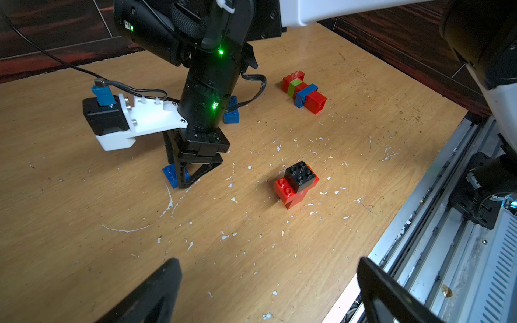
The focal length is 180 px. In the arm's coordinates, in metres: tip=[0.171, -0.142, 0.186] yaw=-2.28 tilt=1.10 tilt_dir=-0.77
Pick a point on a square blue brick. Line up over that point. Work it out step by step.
Square blue brick: at (169, 171)
Going straight down, the gripper lands at: (247, 287)
Error right in the image ≈ -0.136 m
Error up in the image ≈ 0.148 m
Image right, in the arm's axes = (cos(yaw), sin(yaw)) = (cos(-2.28), sin(-2.28)) = (-0.651, -0.759)
Image up, in the arm's axes = (-sin(yaw), cos(yaw)) = (0.759, -0.651)
Move = error right × image right + error up × image up = -0.136 × (-0.651, -0.759) + 0.148 × (0.759, -0.651) = (0.201, 0.007) m
New position = tip + move = (0.171, -0.142) + (0.201, 0.007) = (0.372, -0.135) m
Distance to move = √(0.201² + 0.007²) = 0.201 m
Lined up before the move (within 0.02 m)? 0.201 ≥ 0.02, so no
